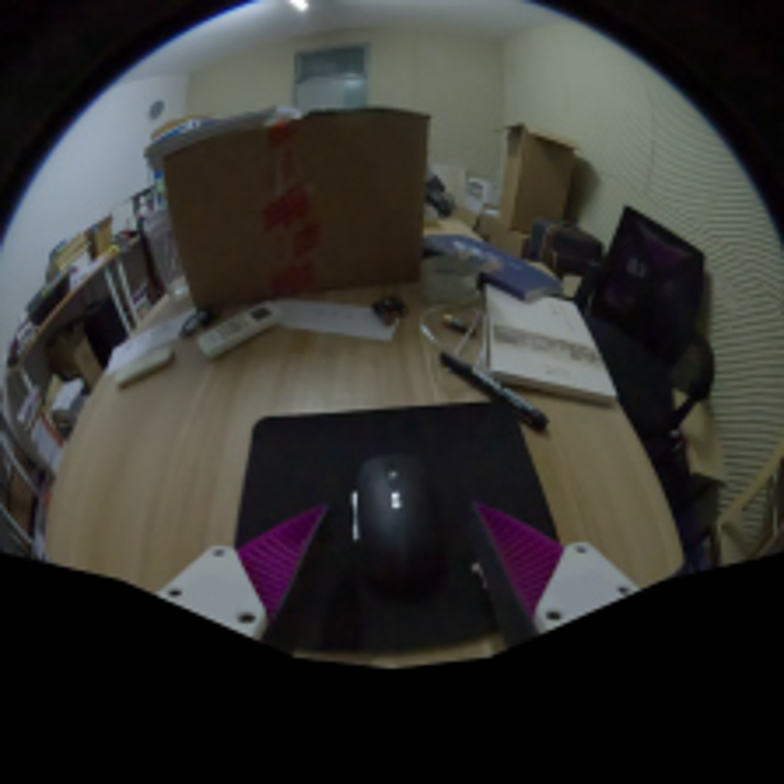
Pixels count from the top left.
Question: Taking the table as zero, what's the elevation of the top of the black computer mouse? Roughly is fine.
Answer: 2 inches

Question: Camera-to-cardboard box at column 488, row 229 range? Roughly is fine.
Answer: 82 inches

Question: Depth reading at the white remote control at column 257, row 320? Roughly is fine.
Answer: 16 inches

